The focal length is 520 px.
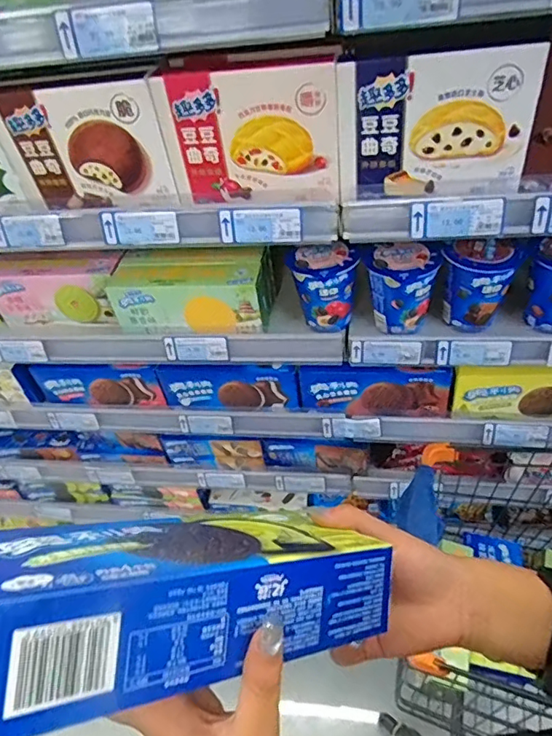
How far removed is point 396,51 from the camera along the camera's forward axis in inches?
18.40

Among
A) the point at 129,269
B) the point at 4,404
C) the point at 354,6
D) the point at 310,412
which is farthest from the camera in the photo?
the point at 4,404

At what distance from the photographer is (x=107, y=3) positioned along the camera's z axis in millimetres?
455

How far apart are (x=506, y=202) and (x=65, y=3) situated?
458mm

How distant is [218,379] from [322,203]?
13.61 inches

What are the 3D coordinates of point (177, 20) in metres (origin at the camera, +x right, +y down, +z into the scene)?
(-0.087, -0.305, 0.457)

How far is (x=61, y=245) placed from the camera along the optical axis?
649 millimetres

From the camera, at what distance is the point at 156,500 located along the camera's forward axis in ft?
3.762

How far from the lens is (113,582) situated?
205 mm

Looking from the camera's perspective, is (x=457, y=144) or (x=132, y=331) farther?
(x=132, y=331)

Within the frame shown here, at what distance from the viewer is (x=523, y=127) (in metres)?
0.505

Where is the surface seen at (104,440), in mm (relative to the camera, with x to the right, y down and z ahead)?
(-338, 143, 1027)

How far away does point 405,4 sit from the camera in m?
0.420

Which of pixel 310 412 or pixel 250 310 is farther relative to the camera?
pixel 310 412

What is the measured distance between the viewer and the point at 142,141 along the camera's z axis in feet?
1.842

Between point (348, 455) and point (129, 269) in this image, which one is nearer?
point (129, 269)

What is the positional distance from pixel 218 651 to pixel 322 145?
1.572 feet

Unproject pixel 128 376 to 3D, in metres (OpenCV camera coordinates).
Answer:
(-0.242, 0.014, 0.855)

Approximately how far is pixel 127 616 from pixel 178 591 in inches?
0.87

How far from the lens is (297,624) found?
10.13 inches

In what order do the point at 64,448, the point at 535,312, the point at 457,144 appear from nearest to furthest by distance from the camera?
the point at 457,144 < the point at 535,312 < the point at 64,448

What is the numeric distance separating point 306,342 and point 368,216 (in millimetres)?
210

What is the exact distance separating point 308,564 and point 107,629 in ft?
0.340
